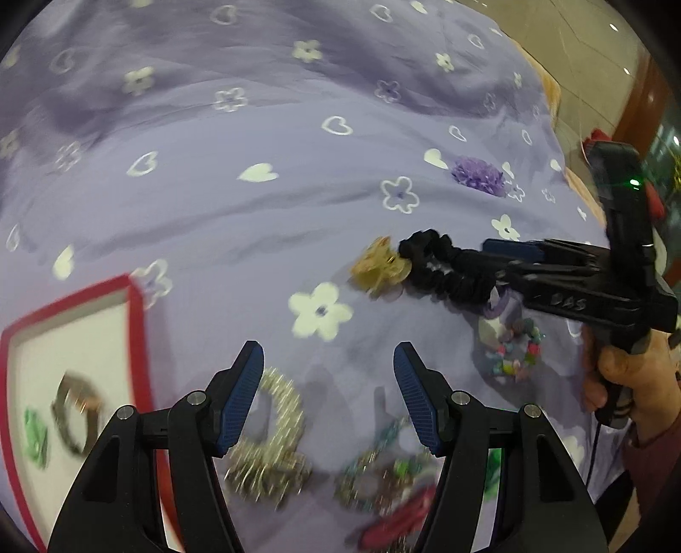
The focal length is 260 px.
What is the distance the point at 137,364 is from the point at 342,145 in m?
0.30

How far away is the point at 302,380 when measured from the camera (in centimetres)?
15.4

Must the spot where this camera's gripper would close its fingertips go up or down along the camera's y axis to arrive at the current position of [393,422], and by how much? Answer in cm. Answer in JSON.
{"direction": "down", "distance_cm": 5.4}

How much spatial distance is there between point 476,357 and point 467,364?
1.0cm

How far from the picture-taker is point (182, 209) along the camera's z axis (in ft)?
0.69

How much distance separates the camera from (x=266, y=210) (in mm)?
218

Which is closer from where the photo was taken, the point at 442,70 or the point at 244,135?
the point at 244,135

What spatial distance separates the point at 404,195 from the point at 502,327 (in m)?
0.16

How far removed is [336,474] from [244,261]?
16.1 centimetres

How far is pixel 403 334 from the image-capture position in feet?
0.58

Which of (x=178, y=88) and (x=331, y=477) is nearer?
(x=331, y=477)

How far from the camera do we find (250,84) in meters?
0.28

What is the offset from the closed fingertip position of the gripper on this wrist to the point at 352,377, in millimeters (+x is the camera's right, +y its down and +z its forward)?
(15, 27, 28)

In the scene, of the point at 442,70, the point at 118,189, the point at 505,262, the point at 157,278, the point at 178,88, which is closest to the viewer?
the point at 505,262

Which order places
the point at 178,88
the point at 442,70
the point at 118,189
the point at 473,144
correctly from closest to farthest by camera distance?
the point at 118,189 → the point at 178,88 → the point at 442,70 → the point at 473,144

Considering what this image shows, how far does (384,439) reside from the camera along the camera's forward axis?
13.7cm

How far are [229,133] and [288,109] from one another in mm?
90

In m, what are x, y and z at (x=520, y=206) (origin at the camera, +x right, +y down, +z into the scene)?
(0.259, -0.100, 0.275)

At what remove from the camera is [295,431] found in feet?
0.43

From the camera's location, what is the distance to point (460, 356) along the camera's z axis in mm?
172

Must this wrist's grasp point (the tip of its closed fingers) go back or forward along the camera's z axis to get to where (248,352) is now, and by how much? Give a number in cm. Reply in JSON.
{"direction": "back", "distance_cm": 2.2}

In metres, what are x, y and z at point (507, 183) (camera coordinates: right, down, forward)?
(0.281, -0.151, 0.323)

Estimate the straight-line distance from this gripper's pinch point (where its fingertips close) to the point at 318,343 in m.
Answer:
0.04

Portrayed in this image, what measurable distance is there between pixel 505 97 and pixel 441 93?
197 mm

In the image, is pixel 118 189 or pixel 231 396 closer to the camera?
pixel 231 396

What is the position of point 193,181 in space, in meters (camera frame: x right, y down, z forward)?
(-0.133, -0.097, 0.223)

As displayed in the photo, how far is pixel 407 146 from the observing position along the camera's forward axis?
12.58 inches
